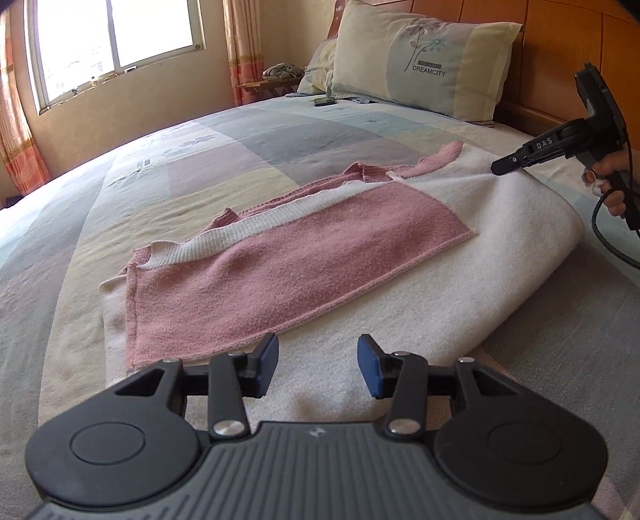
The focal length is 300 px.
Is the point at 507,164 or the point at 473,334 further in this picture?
the point at 507,164

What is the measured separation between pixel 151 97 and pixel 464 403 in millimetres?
2573

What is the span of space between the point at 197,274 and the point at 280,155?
1.148 ft

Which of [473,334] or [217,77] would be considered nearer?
[473,334]

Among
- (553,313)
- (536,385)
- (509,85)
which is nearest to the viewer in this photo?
(536,385)

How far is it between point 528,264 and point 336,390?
0.188m

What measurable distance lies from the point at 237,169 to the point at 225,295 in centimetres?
34.1

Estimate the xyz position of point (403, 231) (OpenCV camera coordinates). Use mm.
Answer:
(74, -34, 249)

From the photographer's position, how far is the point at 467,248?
0.227m

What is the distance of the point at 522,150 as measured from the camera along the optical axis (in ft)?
0.831

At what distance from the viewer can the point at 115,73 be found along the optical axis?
1.555m

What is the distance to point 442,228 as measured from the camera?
249 millimetres

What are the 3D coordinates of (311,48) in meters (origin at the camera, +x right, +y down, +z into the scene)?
(-0.044, -1.660, 1.787)

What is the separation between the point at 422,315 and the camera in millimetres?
184

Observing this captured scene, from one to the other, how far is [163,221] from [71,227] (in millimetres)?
272

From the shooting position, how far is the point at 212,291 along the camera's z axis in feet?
0.775

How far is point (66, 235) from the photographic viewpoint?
15.95 inches

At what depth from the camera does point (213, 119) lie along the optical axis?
1036 millimetres

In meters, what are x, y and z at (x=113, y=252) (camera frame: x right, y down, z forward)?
(-0.274, -0.024, 0.332)

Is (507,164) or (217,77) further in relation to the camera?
(217,77)

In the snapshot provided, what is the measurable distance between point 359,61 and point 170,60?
1.780 metres

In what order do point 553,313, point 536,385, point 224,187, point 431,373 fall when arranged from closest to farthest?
point 431,373 < point 536,385 < point 553,313 < point 224,187

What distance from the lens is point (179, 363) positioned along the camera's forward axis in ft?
0.294
